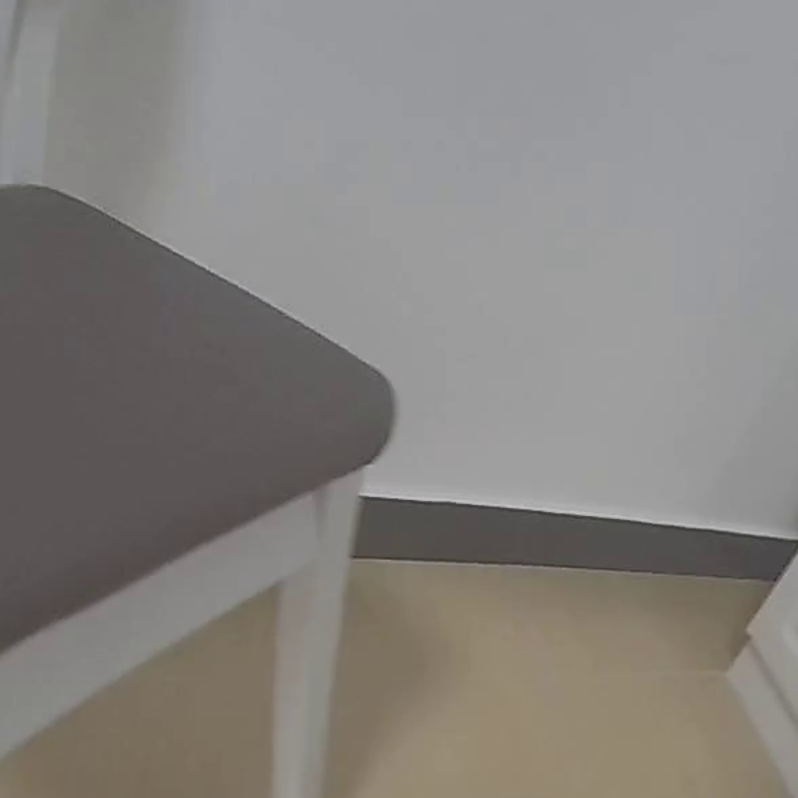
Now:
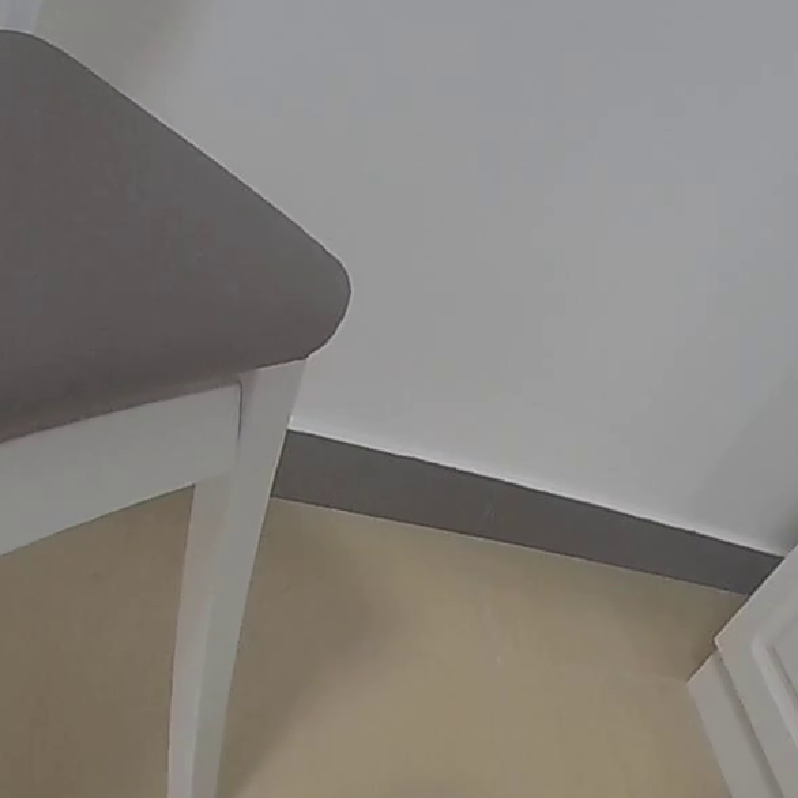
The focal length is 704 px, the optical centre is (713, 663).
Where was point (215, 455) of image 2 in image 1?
[299, 550]
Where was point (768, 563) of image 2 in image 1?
[789, 549]
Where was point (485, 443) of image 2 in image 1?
[509, 478]
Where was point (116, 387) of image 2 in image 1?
[229, 522]
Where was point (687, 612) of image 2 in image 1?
[718, 606]
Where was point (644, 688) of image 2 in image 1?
[689, 683]
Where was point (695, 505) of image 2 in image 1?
[712, 505]
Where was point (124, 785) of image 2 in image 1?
out of view
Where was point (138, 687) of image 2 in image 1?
[230, 748]
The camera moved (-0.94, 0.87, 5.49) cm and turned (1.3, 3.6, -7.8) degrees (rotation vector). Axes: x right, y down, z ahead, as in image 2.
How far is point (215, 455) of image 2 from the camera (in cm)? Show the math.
In image 1: (299, 550)
Lens distortion: too large to triangulate
Estimated depth ≈ 23.7 cm
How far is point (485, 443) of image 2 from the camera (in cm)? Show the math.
In image 1: (509, 478)
Lens distortion: too large to triangulate
Estimated depth ≈ 77.0 cm
